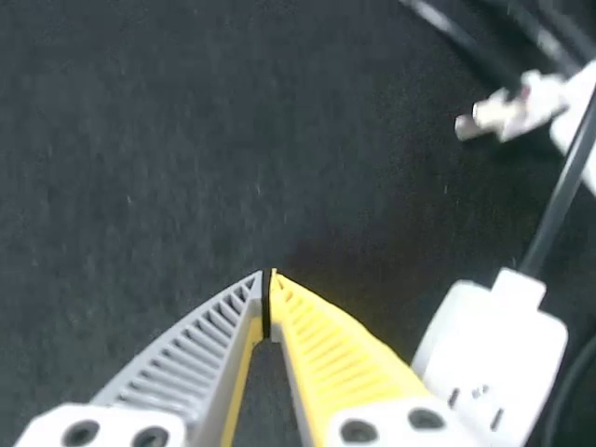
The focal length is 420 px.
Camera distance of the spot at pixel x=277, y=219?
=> 0.140 meters
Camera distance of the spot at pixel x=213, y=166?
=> 0.145 meters
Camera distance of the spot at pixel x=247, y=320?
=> 0.108 meters
